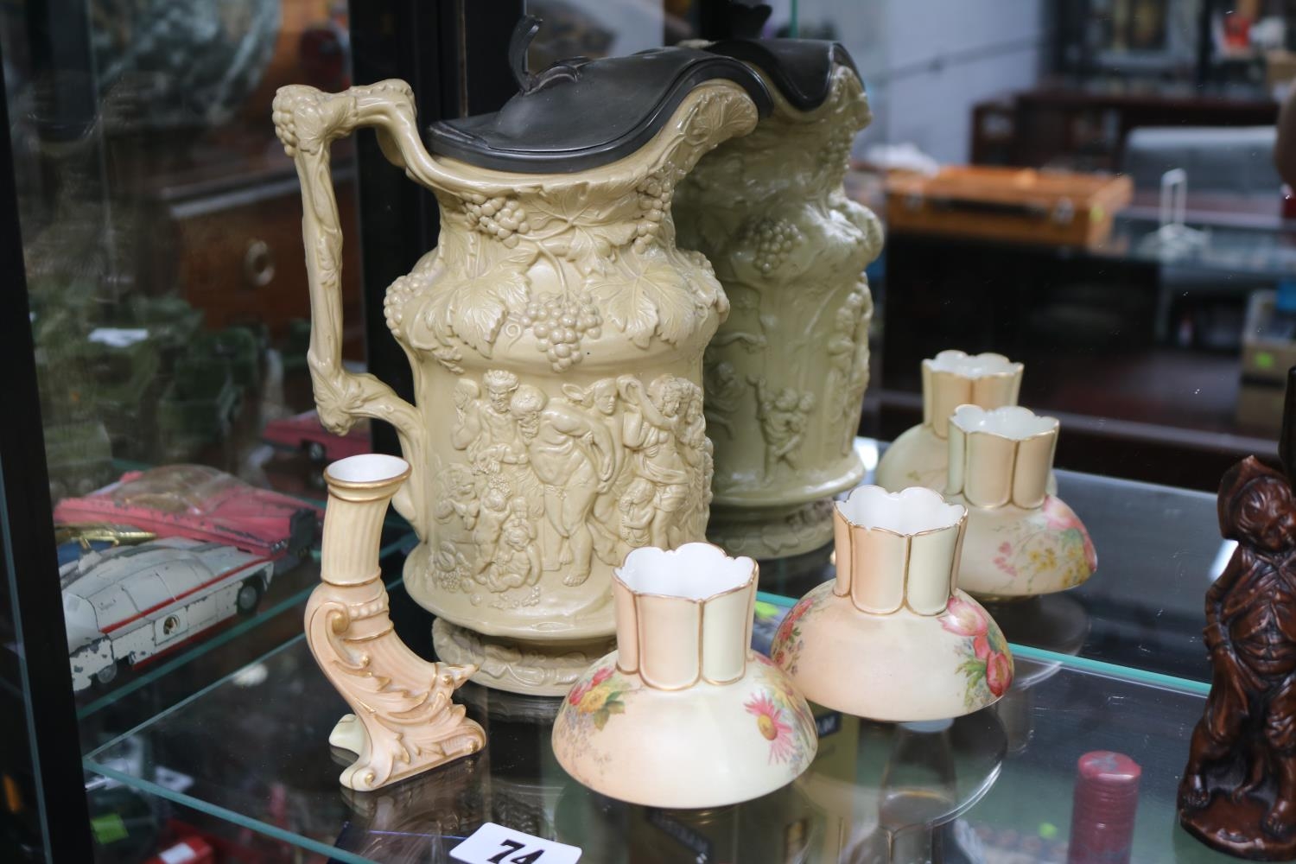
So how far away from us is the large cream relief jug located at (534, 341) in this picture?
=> Roughly 76.3 centimetres from the viewpoint.
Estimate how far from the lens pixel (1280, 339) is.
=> Looks like 116.5 centimetres.
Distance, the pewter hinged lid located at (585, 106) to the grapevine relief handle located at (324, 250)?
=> Best guess: 11.0 centimetres.
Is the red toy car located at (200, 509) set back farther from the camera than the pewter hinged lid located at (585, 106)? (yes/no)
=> yes
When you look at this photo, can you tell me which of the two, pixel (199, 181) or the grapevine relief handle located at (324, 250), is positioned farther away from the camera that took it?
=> Pixel (199, 181), I'd say.
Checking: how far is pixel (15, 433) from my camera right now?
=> Close to 74.2 centimetres.
